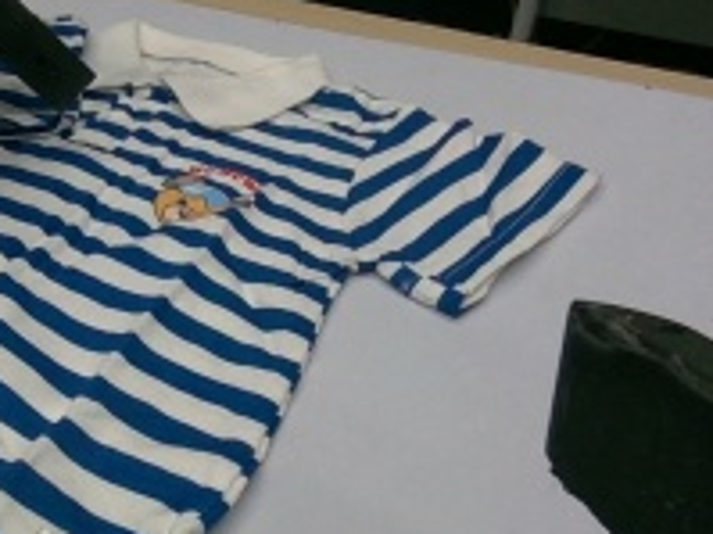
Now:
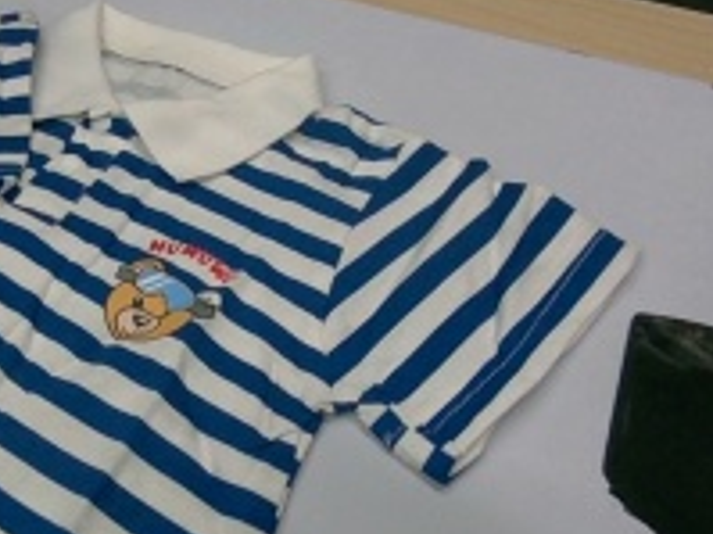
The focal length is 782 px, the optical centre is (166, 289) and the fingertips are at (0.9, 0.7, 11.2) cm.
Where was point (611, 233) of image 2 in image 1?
[575, 164]
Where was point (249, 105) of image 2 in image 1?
[269, 82]
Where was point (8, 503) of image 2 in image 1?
[75, 322]
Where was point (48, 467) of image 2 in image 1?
[109, 300]
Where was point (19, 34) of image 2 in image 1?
[71, 29]
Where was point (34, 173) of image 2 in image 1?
[85, 122]
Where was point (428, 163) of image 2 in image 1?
[420, 123]
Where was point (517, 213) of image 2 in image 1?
[498, 152]
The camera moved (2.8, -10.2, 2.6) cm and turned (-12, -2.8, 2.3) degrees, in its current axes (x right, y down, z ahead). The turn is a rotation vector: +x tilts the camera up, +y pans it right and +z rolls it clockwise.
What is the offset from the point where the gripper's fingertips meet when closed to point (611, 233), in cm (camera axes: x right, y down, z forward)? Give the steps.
Same point in image 1: (575, 164)
Lens distortion: small
Without the rotation = (575, 164) rotated by (12, 2.8, -2.3) degrees = (643, -38)
Disparity in y = -38 - 233 = -271 px
Pixels from centre = -38 - 289 = -327 px
Depth = (focal length * move down - pixels from centre * move ahead) / disparity = (782 * (-10.2) - (-327) * 2.6) / (-271) = (-7976.4 - (-850.2)) / (-271) = -7126.2 / (-271) = 26.3 cm
Right of the camera = (x - centre x) * depth / focal length = (611 - 166) * 26.3 / 782 = 15.0 cm
Down from the camera = (y - centre y) * depth / focal length = (233 - 289) * 26.3 / 782 = -1.9 cm
Offset = (right, down, depth) - fingertips = (15.0, -1.9, 26.3) - (0.9, 0.7, 11.2) = (14.1, -2.6, 15.1) cm
Between the fingers? no
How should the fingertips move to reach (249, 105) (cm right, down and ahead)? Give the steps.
Same point in image 1: (269, 82)
Lens distortion: small
Without the rotation = (269, 82) rotated by (12, 2.8, -2.3) degrees = (306, -114)
Disparity in y = -114 - 105 = -219 px
Pixels from centre = -114 - 289 = -403 px
Depth = (focal length * move down - pixels from centre * move ahead) / disparity = (782 * (-10.2) - (-403) * 2.6) / (-219) = (-7976.4 - (-1047.8)) / (-219) = -6928.6 / (-219) = 31.6 cm
Right of the camera = (x - centre x) * depth / focal length = (249 - 166) * 31.6 / 782 = 3.4 cm
Down from the camera = (y - centre y) * depth / focal length = (105 - 289) * 31.6 / 782 = -7.4 cm
Offset = (right, down, depth) - fingertips = (3.4, -7.4, 31.6) - (0.9, 0.7, 11.2) = (2.5, -8.1, 20.4) cm
Between the fingers? no
